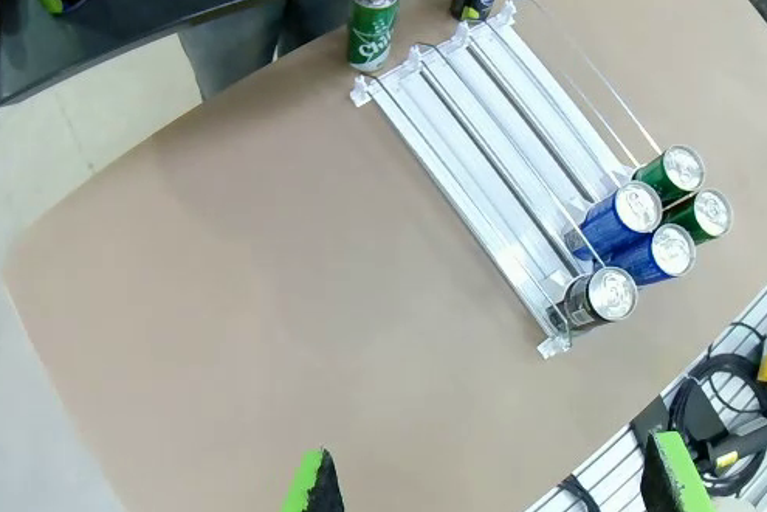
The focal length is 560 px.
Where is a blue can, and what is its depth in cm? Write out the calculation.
Position in the image: (626, 214)
Opposite edges: (600, 202), (628, 244)
Apparent size = sqrt((628 - 600)**2 + (244 - 202)**2) = 50 px
Real size ~ 5.0 cm
Distance from the camera = focal length * real size / apparent size = 560 * 5.0 / 50 = 56.0 cm
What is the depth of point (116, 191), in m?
0.556
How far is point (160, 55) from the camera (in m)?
1.463
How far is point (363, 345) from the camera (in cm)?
58.9
